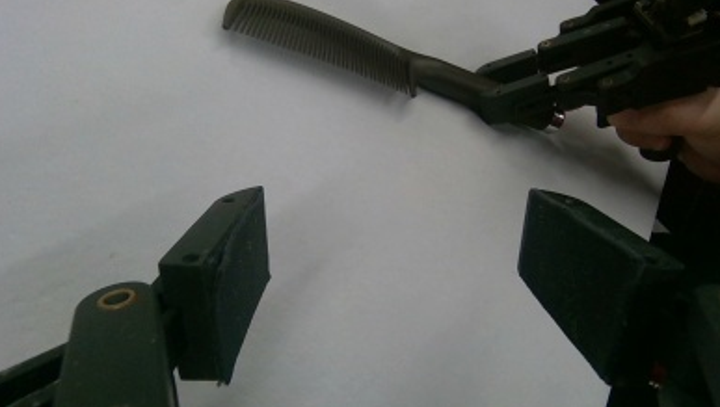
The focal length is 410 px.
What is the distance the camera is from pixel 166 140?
0.162m

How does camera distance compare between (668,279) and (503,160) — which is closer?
(668,279)

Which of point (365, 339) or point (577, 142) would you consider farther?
point (577, 142)

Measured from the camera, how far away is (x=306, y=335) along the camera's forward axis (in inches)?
5.75

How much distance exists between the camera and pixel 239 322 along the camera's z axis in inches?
3.17

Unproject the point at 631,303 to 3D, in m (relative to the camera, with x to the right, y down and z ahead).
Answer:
(0.048, 0.018, 0.071)

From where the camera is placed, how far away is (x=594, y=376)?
0.194 meters

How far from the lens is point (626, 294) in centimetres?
7.2

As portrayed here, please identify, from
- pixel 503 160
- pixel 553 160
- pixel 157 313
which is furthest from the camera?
pixel 553 160

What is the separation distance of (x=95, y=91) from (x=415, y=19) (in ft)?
0.718

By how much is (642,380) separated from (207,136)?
0.164 m

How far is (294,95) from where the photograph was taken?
0.204 m

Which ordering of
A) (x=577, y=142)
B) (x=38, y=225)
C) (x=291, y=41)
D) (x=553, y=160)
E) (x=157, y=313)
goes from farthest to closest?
(x=577, y=142) > (x=553, y=160) > (x=291, y=41) > (x=38, y=225) > (x=157, y=313)

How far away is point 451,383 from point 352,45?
7.09 inches

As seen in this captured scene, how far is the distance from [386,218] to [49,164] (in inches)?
5.21

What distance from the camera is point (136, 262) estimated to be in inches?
5.28

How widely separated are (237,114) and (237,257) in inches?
4.73

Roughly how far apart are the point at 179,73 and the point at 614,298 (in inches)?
7.23

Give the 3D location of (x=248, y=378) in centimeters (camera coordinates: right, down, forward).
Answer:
(-3.7, 5.8, 13.1)

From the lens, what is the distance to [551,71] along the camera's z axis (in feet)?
0.868

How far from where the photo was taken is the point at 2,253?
12.0 cm

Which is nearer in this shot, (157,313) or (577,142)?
(157,313)

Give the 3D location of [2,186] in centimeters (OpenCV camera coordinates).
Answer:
(-11.6, -0.5, 12.9)
